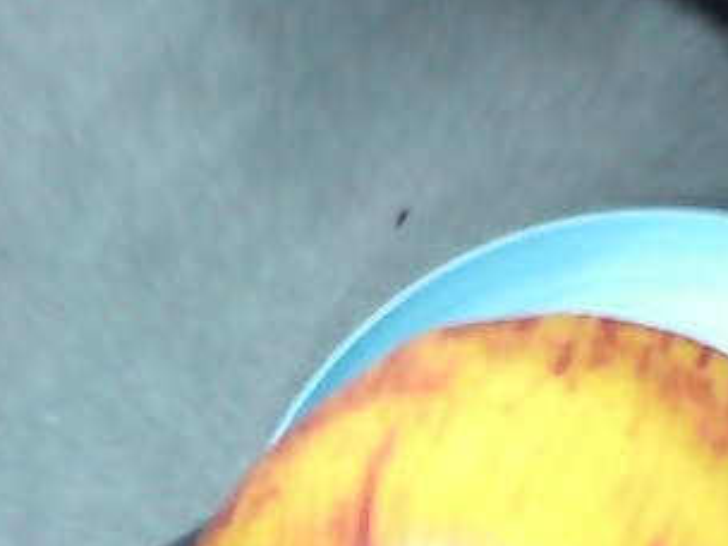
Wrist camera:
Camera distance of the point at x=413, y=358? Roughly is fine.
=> 10 cm.
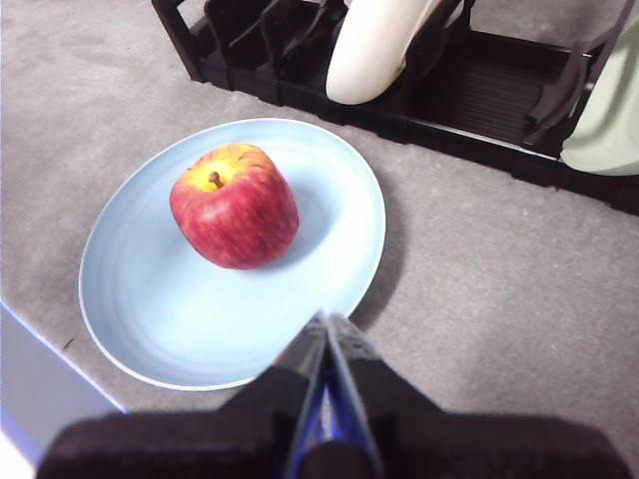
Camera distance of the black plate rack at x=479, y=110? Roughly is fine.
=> 33 cm.
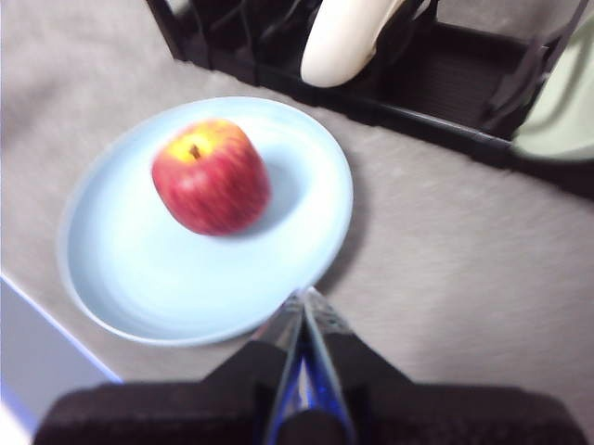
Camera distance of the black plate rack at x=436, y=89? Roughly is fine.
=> 34 cm.
